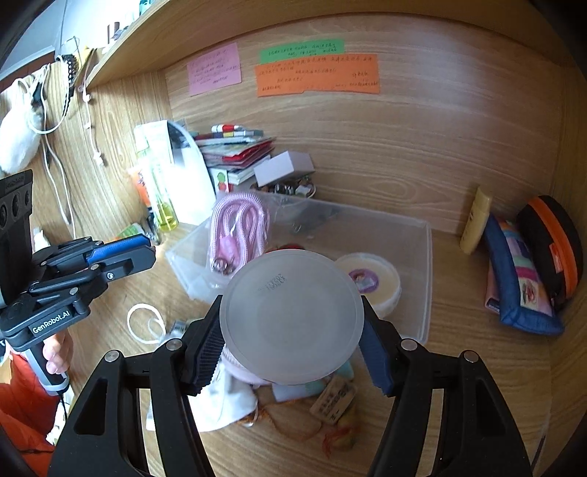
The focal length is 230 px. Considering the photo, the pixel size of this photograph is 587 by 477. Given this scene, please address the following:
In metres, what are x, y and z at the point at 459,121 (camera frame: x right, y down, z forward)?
(0.240, -0.175, 0.220)

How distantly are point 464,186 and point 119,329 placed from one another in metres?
0.551

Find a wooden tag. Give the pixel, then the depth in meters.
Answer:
(332,400), 0.151 meters

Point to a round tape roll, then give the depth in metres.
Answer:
[371,280], 0.185 metres

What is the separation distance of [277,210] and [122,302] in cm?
28.3

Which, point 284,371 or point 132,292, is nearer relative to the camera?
point 284,371

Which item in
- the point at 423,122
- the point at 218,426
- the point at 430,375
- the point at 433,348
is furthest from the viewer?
the point at 423,122

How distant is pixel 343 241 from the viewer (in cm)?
30.4

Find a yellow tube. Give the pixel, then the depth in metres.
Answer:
(475, 222), 0.247 metres

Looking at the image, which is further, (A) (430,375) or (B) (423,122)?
(B) (423,122)

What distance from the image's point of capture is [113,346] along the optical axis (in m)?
0.210

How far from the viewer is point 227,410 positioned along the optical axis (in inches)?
5.65

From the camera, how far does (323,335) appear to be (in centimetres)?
8.9

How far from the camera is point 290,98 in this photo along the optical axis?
32.4cm

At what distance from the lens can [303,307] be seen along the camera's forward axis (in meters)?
0.097

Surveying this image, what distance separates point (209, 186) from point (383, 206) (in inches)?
11.53

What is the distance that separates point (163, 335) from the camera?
0.747 feet

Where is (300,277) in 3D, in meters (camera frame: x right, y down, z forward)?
(0.005, 0.015, 0.106)

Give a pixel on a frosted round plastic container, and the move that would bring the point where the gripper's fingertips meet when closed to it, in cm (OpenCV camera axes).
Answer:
(291, 315), offset (-0.1, -0.6, -3.4)

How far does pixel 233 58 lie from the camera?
0.307 meters

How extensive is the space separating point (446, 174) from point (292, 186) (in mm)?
250
